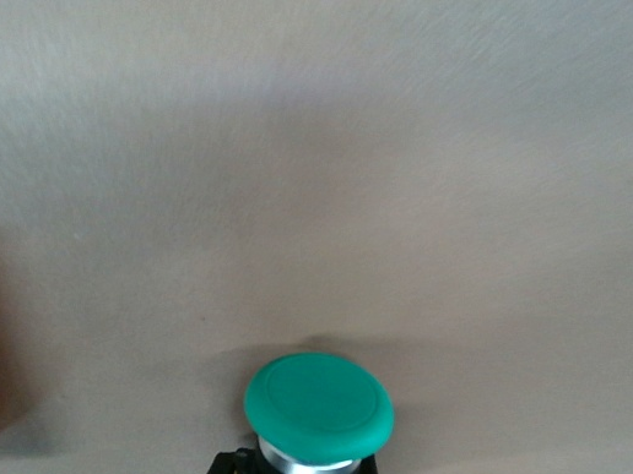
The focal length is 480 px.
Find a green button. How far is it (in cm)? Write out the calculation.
Pixel: (314, 404)
Edge pixels: (245, 408), (391, 408)
Size in pixels = 391 - 245 = 146 px
Real size ≈ 3.8 cm
Depth = focal length × real size / size in pixels = 480 × 3.8 / 146 = 12.5 cm
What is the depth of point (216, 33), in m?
0.108
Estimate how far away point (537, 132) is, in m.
0.117
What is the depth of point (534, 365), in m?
0.146
